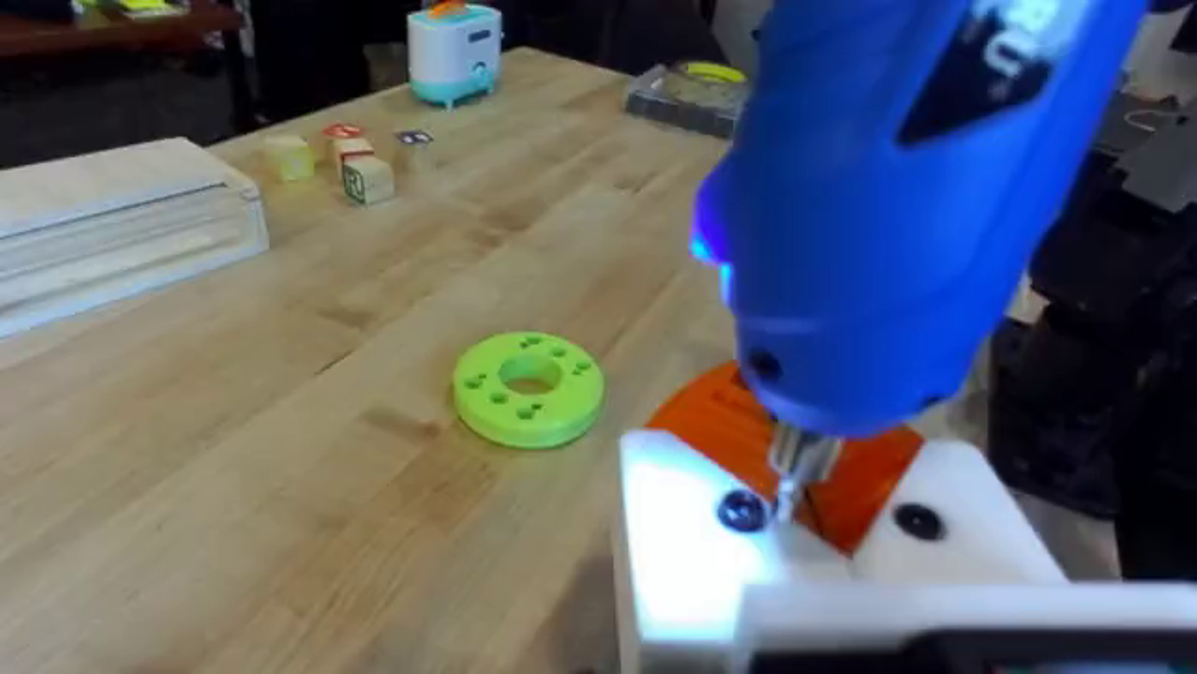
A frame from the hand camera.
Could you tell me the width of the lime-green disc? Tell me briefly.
Something like 86 mm.

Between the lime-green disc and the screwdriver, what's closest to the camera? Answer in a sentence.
The screwdriver sits closer.

